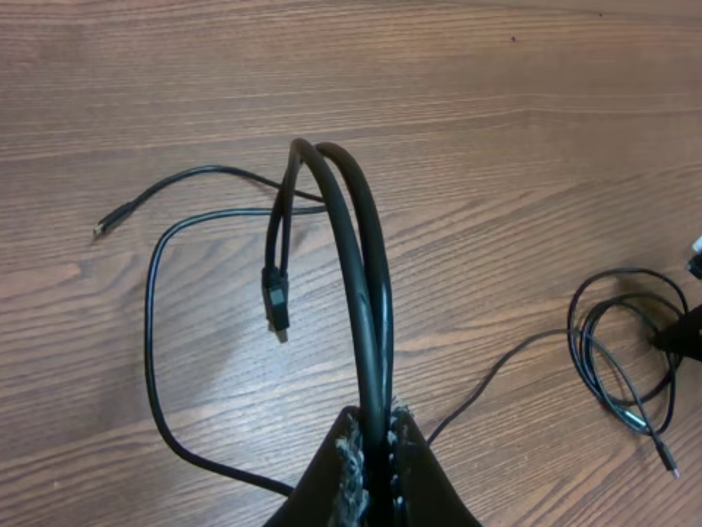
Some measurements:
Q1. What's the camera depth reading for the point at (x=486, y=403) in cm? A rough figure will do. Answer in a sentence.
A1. Along the camera's viewing axis, the point at (x=486, y=403) is 43 centimetres out.

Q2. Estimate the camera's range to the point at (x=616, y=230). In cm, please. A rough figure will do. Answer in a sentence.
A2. Looking through the camera, the point at (x=616, y=230) is about 55 centimetres away.

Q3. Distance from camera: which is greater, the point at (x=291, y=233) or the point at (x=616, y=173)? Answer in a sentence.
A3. Of the pair the point at (x=291, y=233) and the point at (x=616, y=173), the one farther out is the point at (x=616, y=173).

